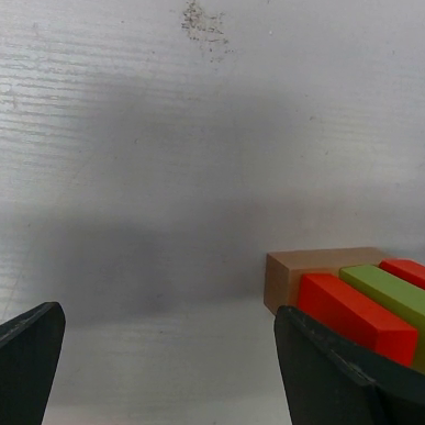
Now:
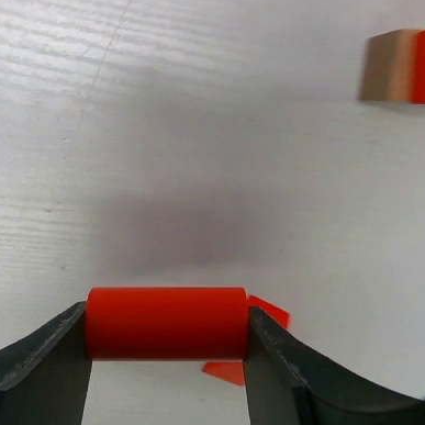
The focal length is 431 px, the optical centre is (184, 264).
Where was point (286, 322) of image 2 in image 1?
out of view
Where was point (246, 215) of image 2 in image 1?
[166, 412]
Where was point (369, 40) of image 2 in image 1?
[267, 254]
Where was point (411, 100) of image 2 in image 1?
hidden
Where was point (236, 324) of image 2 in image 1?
moved
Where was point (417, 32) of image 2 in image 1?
[302, 272]
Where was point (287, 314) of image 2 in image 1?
out of view
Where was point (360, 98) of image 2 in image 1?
[265, 303]
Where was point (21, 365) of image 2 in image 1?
on the gripper
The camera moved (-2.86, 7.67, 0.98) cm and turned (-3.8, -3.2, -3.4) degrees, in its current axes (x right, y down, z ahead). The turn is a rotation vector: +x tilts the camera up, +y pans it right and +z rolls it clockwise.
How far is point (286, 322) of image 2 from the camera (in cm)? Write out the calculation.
Same point in image 1: out of view, so can't triangulate
Depth by eye ≈ 21.3 cm
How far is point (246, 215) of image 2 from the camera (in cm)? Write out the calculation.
Same point in image 1: (166, 412)
Lens distortion: small
With the camera's turn undone = (166, 412) rotated by (3.8, 3.2, 3.4) degrees = (182, 380)
Parallax in y = 380 − 215 = 165 px
Pixels from centre = 380 − 264 = 116 px
Depth = (focal length × move down − pixels from centre × move ahead) ÷ parallax = (431 × 7.67 − 116 × 0.98) ÷ 165 = (3305.77 − 113.68) ÷ 165 = 3192.09 ÷ 165 = 19.3 cm
